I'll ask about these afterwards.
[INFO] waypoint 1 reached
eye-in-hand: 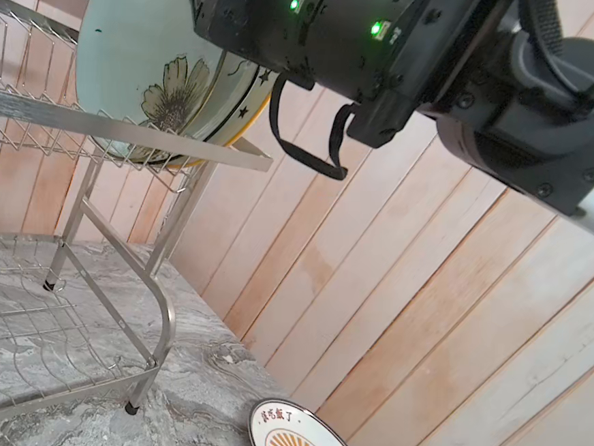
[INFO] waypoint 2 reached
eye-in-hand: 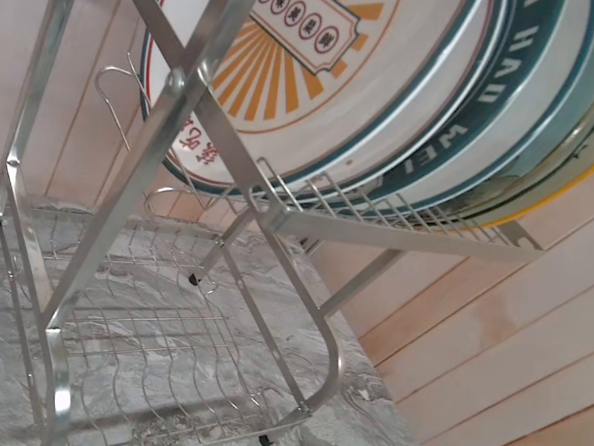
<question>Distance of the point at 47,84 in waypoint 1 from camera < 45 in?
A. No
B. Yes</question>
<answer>B</answer>
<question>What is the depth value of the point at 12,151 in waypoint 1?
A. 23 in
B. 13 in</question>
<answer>A</answer>
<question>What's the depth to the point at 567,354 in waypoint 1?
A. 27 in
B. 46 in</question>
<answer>A</answer>
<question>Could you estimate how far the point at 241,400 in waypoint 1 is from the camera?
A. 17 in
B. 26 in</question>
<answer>B</answer>
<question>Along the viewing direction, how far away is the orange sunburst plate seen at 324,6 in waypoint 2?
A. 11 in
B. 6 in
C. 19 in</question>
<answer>A</answer>
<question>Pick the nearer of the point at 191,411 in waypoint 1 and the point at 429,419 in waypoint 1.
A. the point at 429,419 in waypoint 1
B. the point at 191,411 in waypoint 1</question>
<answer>B</answer>
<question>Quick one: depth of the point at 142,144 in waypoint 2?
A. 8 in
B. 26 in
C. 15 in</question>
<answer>A</answer>
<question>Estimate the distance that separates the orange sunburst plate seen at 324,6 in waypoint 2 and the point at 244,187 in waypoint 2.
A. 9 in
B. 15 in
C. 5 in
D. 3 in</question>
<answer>C</answer>
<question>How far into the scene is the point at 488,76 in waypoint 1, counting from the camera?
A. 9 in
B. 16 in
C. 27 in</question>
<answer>A</answer>
